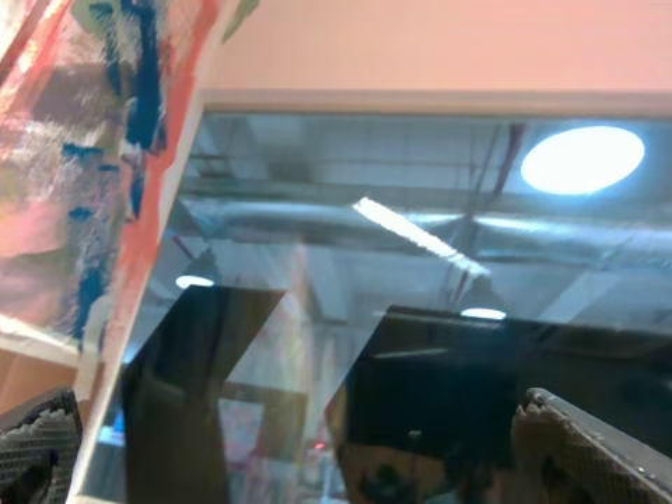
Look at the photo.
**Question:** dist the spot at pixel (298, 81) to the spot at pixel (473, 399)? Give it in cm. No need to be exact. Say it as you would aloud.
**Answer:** Ninety-eight centimetres

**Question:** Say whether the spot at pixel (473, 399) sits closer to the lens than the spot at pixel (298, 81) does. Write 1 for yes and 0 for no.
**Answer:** 1

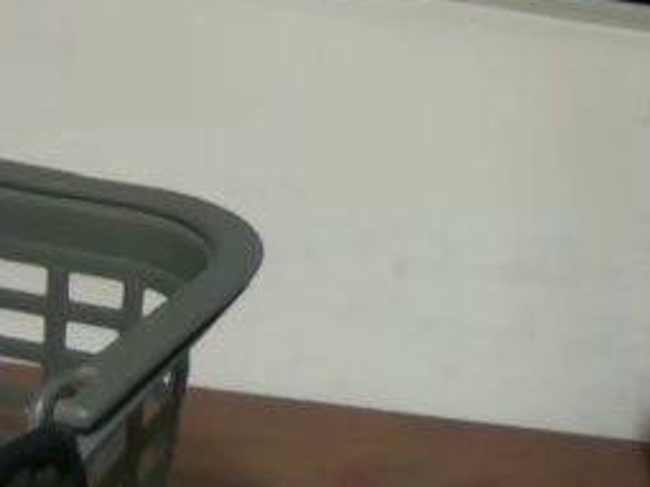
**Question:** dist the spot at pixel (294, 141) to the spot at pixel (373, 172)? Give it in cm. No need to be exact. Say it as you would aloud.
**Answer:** Seven centimetres

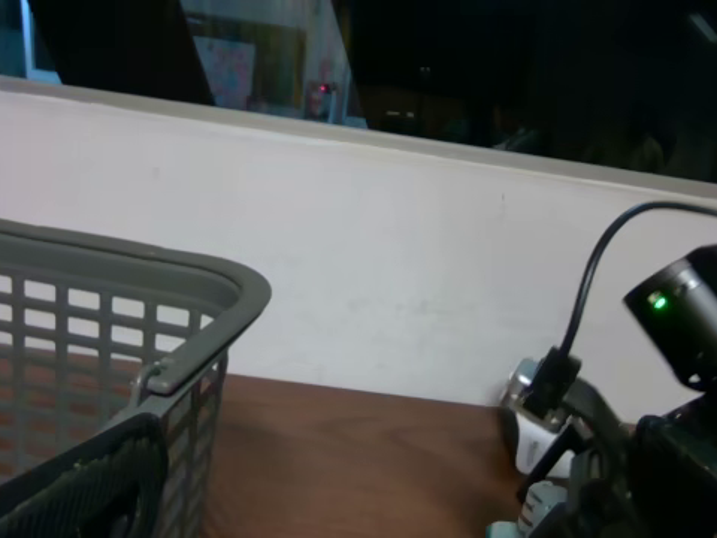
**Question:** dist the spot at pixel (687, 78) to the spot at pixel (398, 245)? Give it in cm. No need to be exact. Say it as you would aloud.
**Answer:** Forty-seven centimetres

